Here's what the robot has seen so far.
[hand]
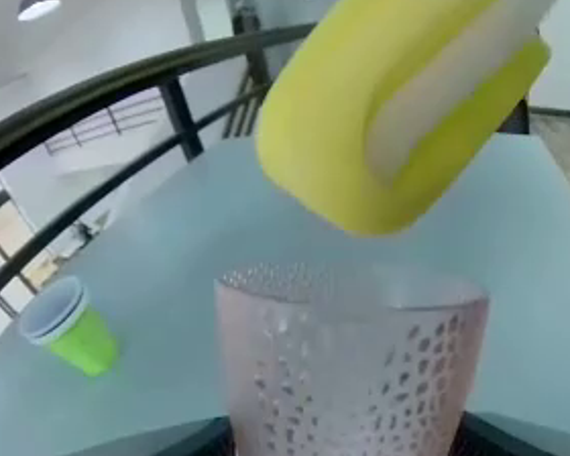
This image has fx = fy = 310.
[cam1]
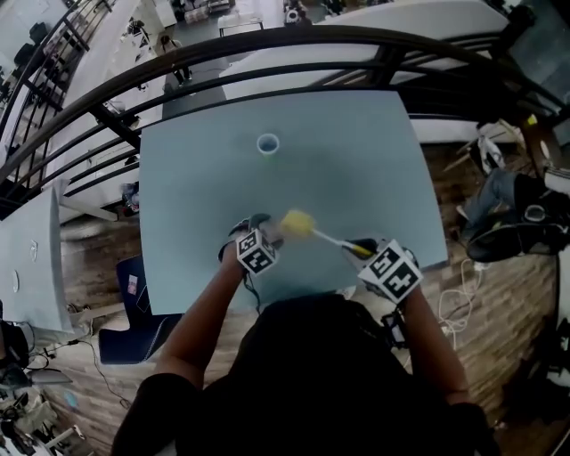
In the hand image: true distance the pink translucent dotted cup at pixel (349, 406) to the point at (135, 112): 5.4 m
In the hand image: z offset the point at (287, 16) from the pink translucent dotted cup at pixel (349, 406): 4.5 m
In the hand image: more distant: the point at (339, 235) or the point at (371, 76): the point at (339, 235)
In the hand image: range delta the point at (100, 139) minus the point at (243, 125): 1.3 m
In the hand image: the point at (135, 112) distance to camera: 4.6 m
